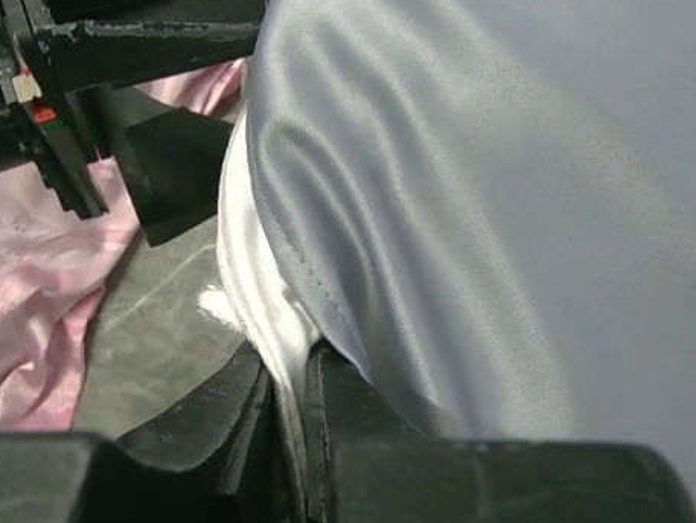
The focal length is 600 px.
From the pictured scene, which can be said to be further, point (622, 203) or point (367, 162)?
point (622, 203)

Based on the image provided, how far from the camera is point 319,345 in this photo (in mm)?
121

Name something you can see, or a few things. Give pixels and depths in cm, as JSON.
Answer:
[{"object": "pillowcase", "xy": [535, 170], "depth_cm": 18.2}, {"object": "pillow", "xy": [253, 278], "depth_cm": 13.6}]

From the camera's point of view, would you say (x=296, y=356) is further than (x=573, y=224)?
No

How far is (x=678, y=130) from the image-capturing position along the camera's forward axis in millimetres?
195

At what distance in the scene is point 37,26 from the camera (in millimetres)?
146

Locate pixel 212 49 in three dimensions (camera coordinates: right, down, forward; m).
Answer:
(-0.039, -0.062, 0.172)

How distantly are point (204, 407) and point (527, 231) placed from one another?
0.396ft

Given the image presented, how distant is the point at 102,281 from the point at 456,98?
1.291ft

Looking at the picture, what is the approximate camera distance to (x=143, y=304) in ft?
1.608

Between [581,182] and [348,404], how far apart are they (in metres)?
0.126

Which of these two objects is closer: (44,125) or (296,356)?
(296,356)

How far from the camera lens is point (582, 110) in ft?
0.615

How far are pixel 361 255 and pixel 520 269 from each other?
0.051 m

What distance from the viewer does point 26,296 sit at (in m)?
0.440

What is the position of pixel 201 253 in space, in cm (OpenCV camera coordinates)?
(-12.4, -0.6, 50.4)

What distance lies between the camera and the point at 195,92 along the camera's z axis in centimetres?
52.9

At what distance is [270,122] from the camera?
158 mm
